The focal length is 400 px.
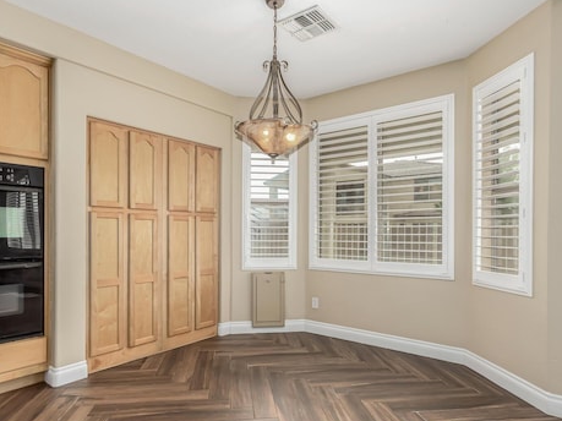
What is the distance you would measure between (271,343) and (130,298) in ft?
5.10

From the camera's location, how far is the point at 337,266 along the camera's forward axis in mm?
4457

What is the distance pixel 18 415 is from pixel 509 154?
3978 mm

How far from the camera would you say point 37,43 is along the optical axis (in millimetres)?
2980

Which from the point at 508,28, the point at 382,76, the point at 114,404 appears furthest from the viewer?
the point at 382,76

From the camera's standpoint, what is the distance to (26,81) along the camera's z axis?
301 cm

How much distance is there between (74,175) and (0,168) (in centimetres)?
50

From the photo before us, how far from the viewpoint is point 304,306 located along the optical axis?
473 centimetres

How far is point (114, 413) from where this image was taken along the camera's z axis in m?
2.58

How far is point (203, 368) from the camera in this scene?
135 inches

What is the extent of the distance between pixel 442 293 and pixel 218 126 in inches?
116

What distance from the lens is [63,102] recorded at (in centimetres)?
314

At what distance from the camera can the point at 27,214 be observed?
9.78 ft

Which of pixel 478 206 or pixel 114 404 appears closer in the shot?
pixel 114 404

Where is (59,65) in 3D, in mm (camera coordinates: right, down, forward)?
(-1743, -1135, 3132)

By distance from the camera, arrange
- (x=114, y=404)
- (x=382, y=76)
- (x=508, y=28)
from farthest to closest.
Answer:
(x=382, y=76)
(x=508, y=28)
(x=114, y=404)

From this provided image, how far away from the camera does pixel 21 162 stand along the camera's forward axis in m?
2.98

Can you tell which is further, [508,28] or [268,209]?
[268,209]

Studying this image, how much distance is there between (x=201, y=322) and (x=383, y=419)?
7.75 feet

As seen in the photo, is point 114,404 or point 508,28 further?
point 508,28

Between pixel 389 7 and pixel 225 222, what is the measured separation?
2704mm

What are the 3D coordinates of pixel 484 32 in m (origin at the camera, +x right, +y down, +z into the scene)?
(1.62, -1.41, 3.26)

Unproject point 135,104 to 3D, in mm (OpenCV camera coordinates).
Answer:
(-1349, -973, 3682)
